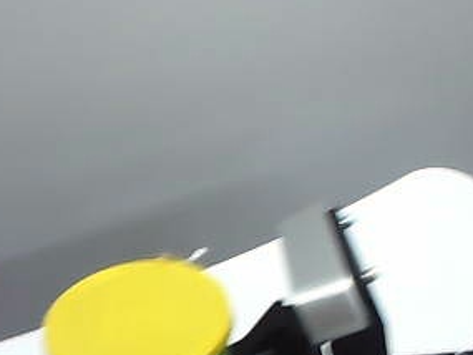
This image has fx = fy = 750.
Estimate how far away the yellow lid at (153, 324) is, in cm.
27.7
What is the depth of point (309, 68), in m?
1.019
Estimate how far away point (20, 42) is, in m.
0.768
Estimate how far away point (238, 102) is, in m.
0.983
